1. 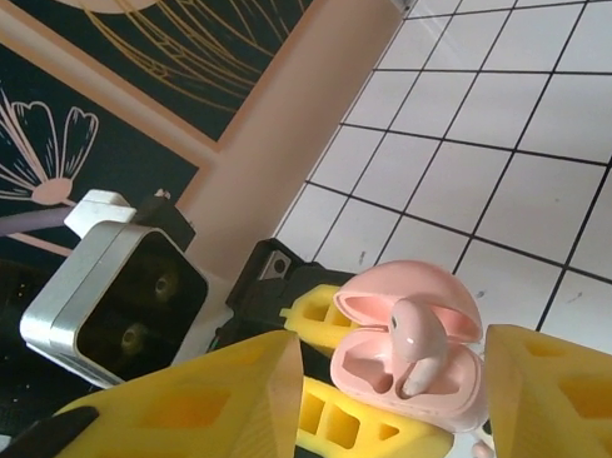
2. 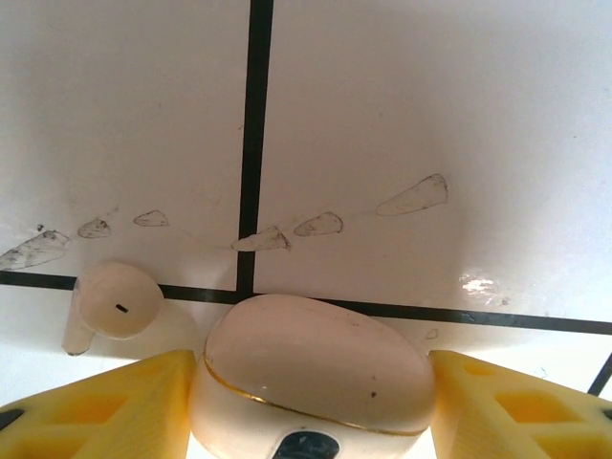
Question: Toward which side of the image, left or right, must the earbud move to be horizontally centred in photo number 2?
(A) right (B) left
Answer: (A)

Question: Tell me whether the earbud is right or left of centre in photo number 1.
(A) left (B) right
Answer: (B)

